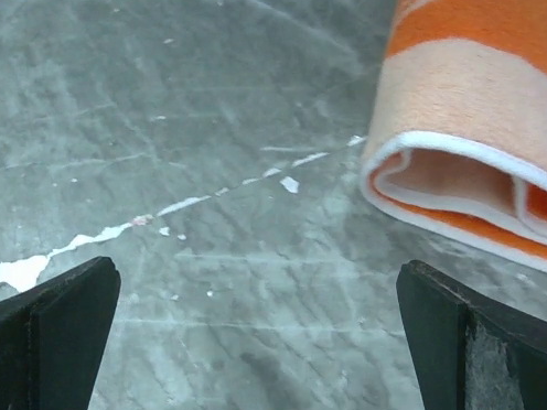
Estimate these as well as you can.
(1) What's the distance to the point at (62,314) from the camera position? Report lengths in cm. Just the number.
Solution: 11.2
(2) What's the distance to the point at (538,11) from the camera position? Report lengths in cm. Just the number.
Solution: 19.9
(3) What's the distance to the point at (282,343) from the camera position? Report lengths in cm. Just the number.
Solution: 19.3
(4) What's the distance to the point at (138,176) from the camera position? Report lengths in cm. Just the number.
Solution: 22.4
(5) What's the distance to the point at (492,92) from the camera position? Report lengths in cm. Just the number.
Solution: 17.2
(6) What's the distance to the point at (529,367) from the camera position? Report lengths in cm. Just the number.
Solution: 7.2
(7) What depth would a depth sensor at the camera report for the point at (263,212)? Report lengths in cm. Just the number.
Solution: 21.4
